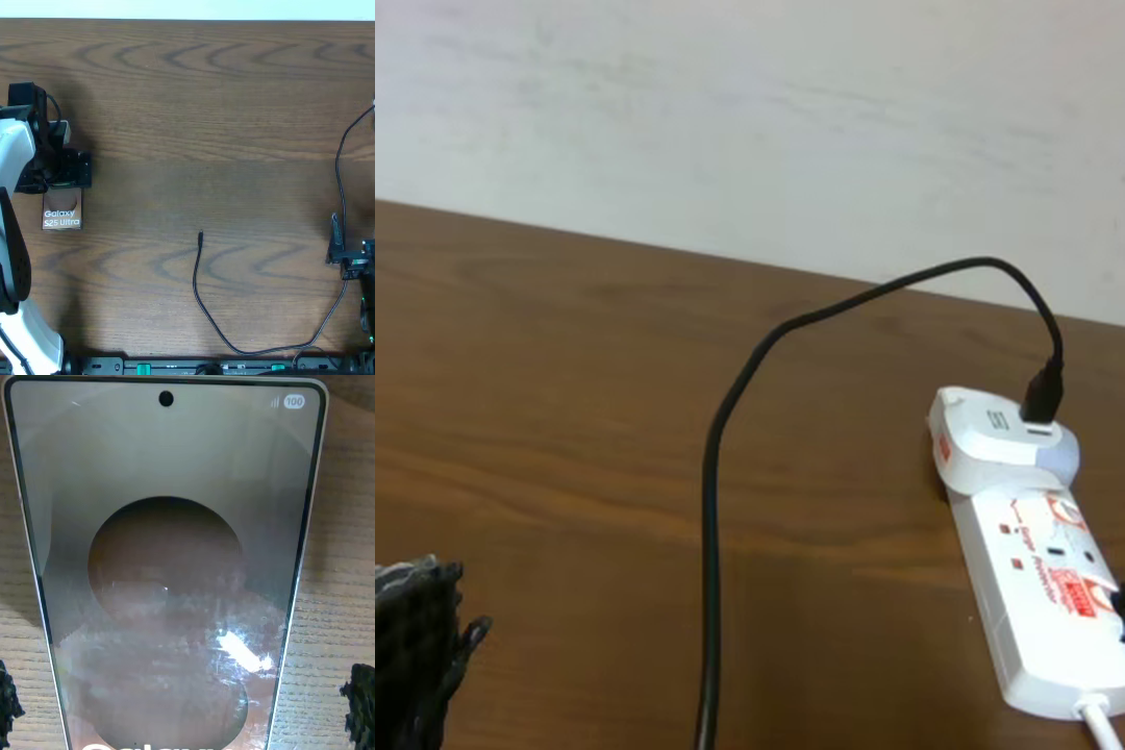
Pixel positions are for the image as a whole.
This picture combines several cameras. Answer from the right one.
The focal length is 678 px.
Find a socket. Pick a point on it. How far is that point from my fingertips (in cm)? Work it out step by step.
Where the fingertips would meet: at (778, 619), depth ≈ 9.5 cm
Socket: at (1050, 595), depth ≈ 29.4 cm
Forward = object depth − fingertip depth = 29.4 − 9.5 = 19.9 cm
Right of the fingertips ≈ 11.9 cm
Down from the fingertips ≈ 6.3 cm
Straight-line distance = √(forward² + right² + down²) = √(19.9² + 11.9² + 6.3²) = 24.0 cm
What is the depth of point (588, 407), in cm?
39.4
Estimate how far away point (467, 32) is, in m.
0.531
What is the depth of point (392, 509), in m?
0.307
